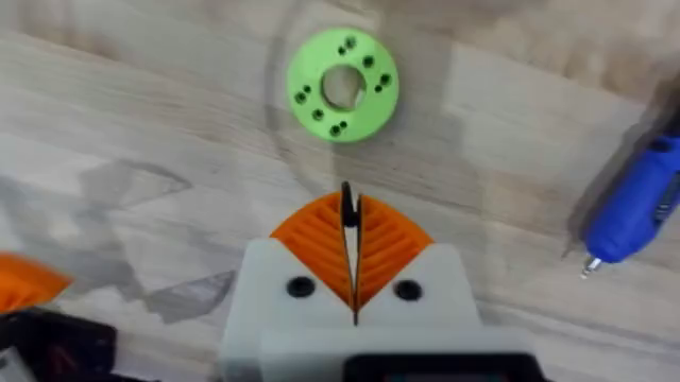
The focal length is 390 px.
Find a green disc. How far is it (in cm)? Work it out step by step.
Location: (341, 47)
Endpoints: (342, 28), (342, 141)
Apparent size = 141 − 28 = 113 px
True size ≈ 8.9 cm
Distance = focal length × true size / apparent size = 390 × 8.9 / 113 = 30.7 cm
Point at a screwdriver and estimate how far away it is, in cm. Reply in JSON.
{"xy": [641, 203], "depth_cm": 32.4}
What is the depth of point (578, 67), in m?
0.320
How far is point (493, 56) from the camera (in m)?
0.317
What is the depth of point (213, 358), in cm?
45.2
